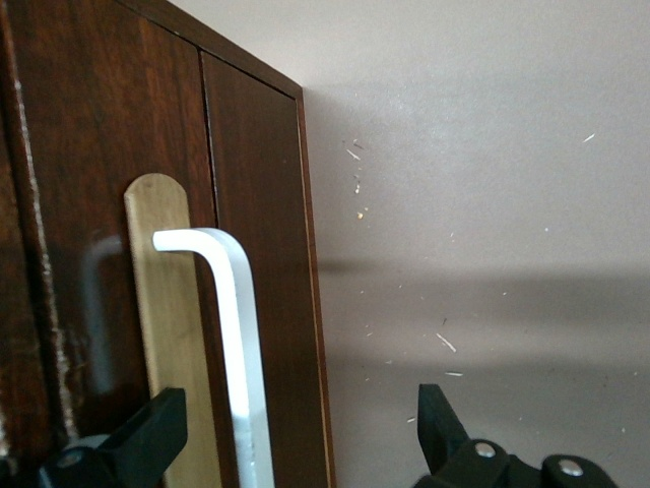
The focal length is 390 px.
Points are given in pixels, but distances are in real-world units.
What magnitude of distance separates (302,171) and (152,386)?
0.577 ft

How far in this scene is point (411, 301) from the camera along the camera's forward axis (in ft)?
0.88

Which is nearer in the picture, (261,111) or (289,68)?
(261,111)

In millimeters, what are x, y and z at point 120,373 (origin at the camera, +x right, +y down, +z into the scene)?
(-67, 40, 125)

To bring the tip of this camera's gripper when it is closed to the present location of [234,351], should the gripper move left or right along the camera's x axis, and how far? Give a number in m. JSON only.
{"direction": "left", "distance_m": 0.021}

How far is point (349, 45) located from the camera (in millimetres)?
262

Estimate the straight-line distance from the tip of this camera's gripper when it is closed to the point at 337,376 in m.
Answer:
0.14

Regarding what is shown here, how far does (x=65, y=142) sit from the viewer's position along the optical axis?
112 mm

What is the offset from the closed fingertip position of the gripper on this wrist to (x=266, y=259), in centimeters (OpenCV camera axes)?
(-2.4, -5.6, 5.7)

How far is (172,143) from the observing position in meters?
0.15

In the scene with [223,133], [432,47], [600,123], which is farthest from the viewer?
[432,47]

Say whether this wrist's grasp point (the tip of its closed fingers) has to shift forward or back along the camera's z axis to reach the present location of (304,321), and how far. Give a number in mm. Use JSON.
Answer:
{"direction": "forward", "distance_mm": 102}

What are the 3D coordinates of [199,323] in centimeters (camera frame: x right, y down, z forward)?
(-5.2, 3.0, 15.8)

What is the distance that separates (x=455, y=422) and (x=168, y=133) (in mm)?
143

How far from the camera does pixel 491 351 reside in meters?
0.25

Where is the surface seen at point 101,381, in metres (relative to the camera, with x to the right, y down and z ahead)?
(-0.069, 0.040, 0.119)

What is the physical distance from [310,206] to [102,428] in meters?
0.19

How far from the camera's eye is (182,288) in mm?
150

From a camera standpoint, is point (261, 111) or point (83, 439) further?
point (261, 111)

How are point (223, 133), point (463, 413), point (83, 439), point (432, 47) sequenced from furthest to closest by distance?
point (463, 413) > point (432, 47) > point (223, 133) > point (83, 439)

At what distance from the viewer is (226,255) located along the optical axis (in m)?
0.13

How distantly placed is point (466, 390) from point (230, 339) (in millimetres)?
193

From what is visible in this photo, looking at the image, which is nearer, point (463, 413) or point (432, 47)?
point (432, 47)

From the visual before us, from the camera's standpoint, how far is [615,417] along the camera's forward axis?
234 millimetres

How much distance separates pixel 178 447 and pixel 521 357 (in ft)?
0.68

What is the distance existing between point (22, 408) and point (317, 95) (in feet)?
0.78

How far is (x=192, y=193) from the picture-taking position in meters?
0.16
